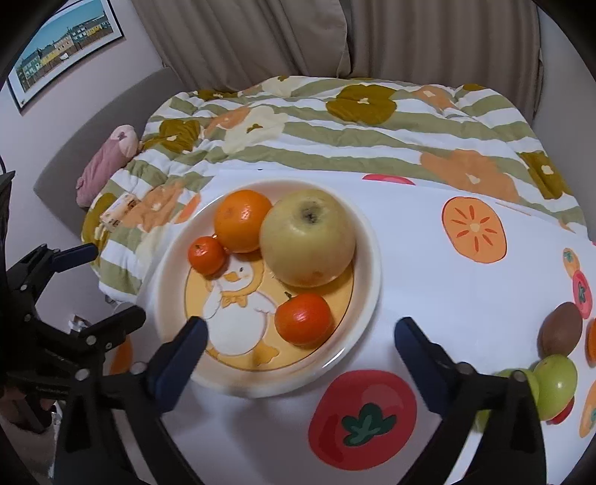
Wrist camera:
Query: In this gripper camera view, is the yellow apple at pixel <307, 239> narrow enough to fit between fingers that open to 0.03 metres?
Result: No.
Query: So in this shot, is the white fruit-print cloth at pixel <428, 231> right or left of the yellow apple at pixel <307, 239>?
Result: Right.
